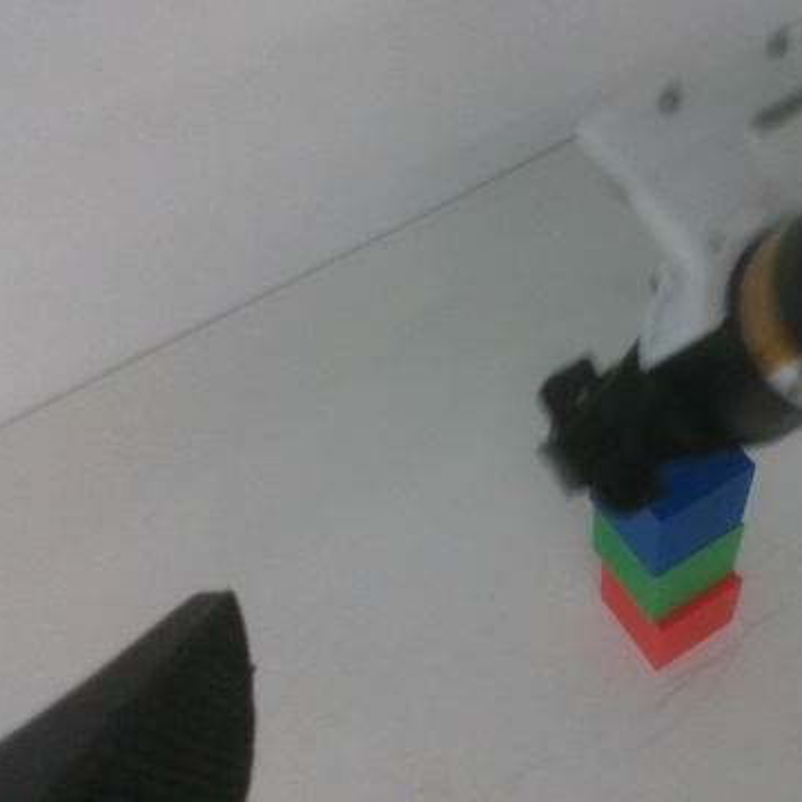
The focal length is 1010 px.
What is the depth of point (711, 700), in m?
0.514
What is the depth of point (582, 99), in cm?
73.4
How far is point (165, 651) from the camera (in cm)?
9.9
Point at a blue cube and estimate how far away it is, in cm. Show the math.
Location: (696, 513)
Edge pixels: (622, 536), (750, 486)
Apparent size = √((750 − 622)² + (536 − 486)²) = 137 px
True size ≈ 6.0 cm
Depth = focal length × true size / apparent size = 1010 × 6.0 / 137 = 44.2 cm
